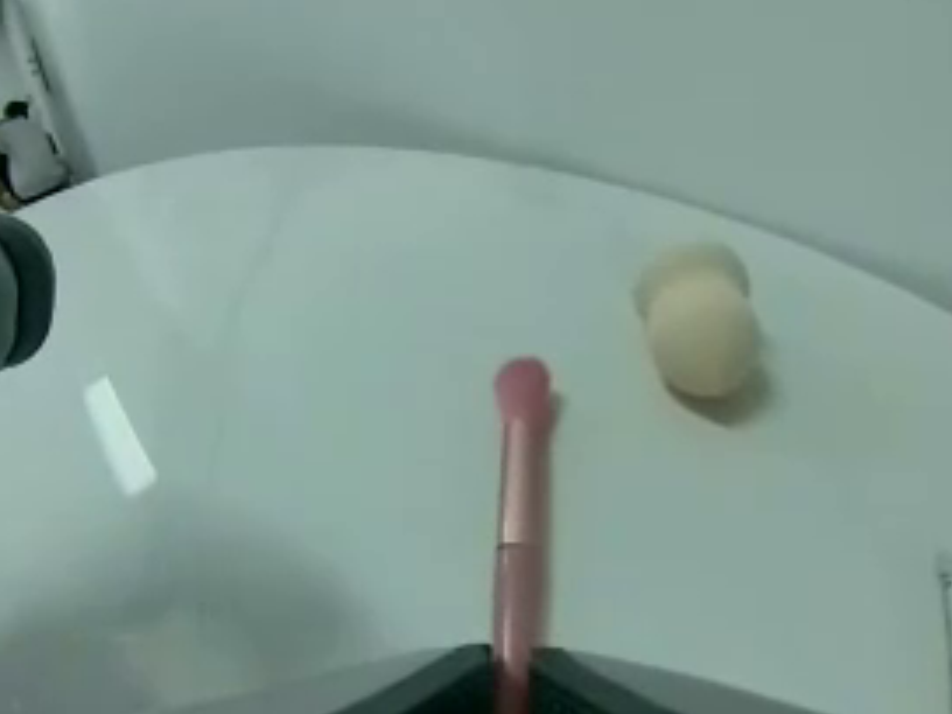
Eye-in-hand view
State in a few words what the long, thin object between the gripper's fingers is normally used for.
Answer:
applying makeup
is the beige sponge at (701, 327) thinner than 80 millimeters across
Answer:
yes
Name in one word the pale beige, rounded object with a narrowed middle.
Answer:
sponge
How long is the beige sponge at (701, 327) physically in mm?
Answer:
52
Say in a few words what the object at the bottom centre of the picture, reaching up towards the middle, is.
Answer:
a pink makeup brush
